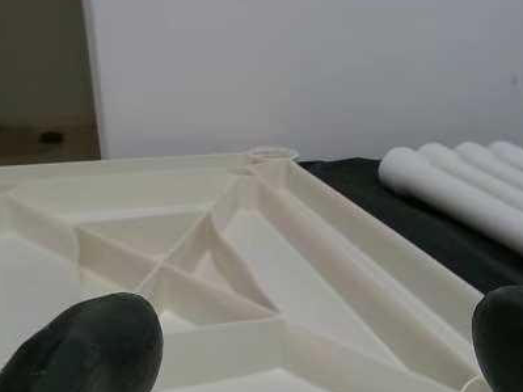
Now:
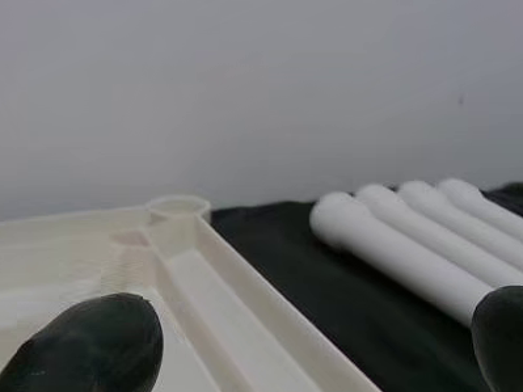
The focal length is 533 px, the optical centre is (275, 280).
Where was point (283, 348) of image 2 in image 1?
[364, 244]
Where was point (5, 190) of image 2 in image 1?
[137, 136]
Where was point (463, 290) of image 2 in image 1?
[510, 221]
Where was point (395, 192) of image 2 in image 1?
[451, 149]
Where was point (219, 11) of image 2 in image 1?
out of view
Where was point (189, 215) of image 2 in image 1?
[283, 159]
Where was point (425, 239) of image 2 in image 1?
[477, 183]
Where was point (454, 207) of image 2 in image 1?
[503, 162]
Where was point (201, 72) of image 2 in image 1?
[295, 45]
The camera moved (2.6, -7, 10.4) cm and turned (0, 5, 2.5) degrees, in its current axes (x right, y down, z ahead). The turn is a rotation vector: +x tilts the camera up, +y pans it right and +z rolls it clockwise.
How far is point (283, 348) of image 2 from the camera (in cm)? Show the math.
In image 1: (364, 244)
Lens distortion: small
Without the rotation = (364, 244) rotated by (0, -5, -2.5) degrees = (315, 242)
Parallax in y = 242 - 348 = -106 px
Pixels from centre = 242 - 280 = -38 px
Depth = (focal length × move down - pixels from centre × move ahead) / parallax = (533 × (-7) - (-38) × 10.4) / (-106) = (-3731 - (-395.2)) / (-106) = -3335.8 / (-106) = 31.5 cm
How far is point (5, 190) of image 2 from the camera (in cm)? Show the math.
In image 1: (137, 136)
Lens distortion: small
Without the rotation = (137, 136) rotated by (0, -5, -2.5) degrees = (80, 139)
Parallax in x = 80 - 5 = 75 px
Pixels from centre = 80 - 275 = -195 px
Depth = (focal length × move right - pixels from centre × move ahead) / parallax = (533 × 2.6 - (-195) × 10.4) / 75 = (1385.8 - (-2028)) / 75 = 3413.8 / 75 = 45.5 cm
